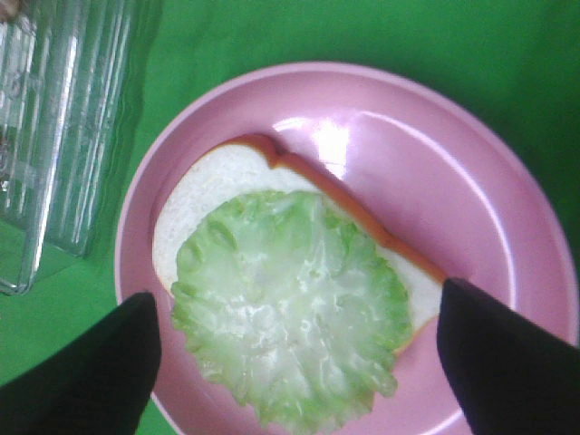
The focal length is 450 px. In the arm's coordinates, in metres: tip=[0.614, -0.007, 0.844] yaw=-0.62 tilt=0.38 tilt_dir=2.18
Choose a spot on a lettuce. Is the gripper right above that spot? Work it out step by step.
Lettuce: at (290, 319)
Going straight down, the gripper lands at: (356, 227)
Error right in the image ≈ -0.029 m
Error up in the image ≈ -0.048 m
Image right, in the arm's axes = (cos(yaw), sin(yaw)) = (cos(-0.62), sin(-0.62)) = (0.814, -0.581)
Image up, in the arm's axes = (-sin(yaw), cos(yaw)) = (0.581, 0.814)
Move = error right × image right + error up × image up = -0.029 × (0.814, -0.581) + (-0.048) × (0.581, 0.814) = (-0.051, -0.022) m
Goal = tip + move = (0.614, -0.007) + (-0.051, -0.022) = (0.563, -0.029) m
Distance to move = √((-0.051)² + (-0.022)²) = 0.056 m
Lined up (within 0.02 m)? 0.056 ≥ 0.02, so no
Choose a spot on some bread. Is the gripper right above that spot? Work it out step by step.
Bread: at (213, 186)
Going straight down, the gripper lands at: (356, 227)
Error right in the image ≈ -0.076 m
Error up in the image ≈ 0.011 m
Image right, in the arm's axes = (cos(yaw), sin(yaw)) = (cos(-0.62), sin(-0.62)) = (0.814, -0.581)
Image up, in the arm's axes = (-sin(yaw), cos(yaw)) = (0.581, 0.814)
Move = error right × image right + error up × image up = -0.076 × (0.814, -0.581) + 0.011 × (0.581, 0.814) = (-0.055, 0.053) m
Goal = tip + move = (0.614, -0.007) + (-0.055, 0.053) = (0.559, 0.046) m
Distance to move = √((-0.055)² + 0.053²) = 0.076 m
Lined up (within 0.02 m)? 0.076 ≥ 0.02, so no
